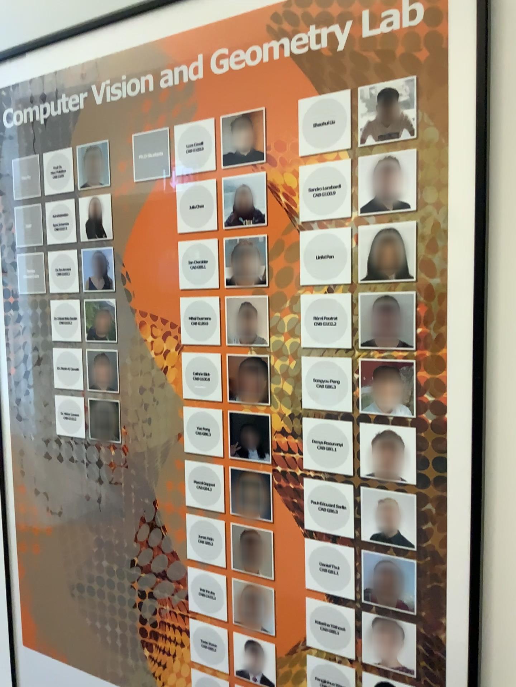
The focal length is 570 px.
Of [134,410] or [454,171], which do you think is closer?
[454,171]

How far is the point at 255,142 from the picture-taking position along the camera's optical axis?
2.71ft

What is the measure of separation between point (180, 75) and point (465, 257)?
517mm

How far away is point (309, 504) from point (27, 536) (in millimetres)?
650

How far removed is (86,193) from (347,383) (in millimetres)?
568

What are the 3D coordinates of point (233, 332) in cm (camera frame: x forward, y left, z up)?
(87, 3, 0)

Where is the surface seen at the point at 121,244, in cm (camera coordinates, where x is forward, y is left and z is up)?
(96, 23, 15)

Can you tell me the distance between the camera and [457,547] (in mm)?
723

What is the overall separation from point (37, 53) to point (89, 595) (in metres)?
1.01

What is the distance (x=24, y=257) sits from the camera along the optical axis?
110 centimetres

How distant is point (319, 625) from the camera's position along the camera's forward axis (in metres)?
0.83

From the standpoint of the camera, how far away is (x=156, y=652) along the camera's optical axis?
0.99 m

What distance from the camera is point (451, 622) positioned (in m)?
0.73

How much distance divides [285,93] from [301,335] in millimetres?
338

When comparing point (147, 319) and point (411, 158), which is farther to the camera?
point (147, 319)

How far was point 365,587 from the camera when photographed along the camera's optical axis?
79 centimetres

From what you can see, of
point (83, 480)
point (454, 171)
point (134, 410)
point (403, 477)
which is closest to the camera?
point (454, 171)

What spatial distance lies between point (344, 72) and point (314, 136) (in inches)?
3.5

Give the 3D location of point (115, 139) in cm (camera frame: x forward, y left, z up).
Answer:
(96, 24, 33)

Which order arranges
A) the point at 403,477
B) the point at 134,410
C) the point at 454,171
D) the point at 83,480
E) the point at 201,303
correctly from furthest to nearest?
1. the point at 83,480
2. the point at 134,410
3. the point at 201,303
4. the point at 403,477
5. the point at 454,171

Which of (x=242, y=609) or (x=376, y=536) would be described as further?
(x=242, y=609)

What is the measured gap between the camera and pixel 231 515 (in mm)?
891

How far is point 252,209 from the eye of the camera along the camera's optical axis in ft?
2.74
